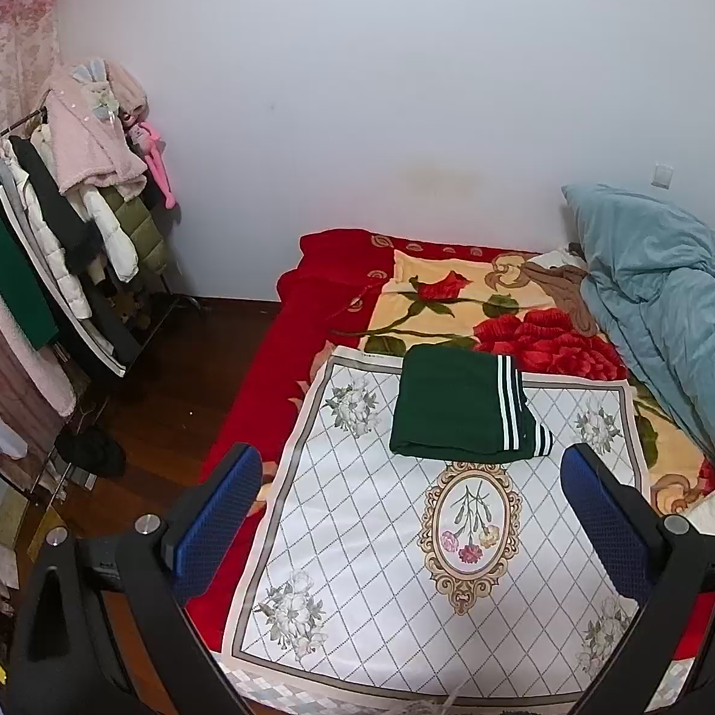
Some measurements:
Image-space vertical direction needed to move the white floral cloth @ column 455, row 538 onto the green garment @ column 462, row 411: up or down? Answer: up
Is the width of the green garment @ column 462, row 411 over 80 centimetres? Answer: no
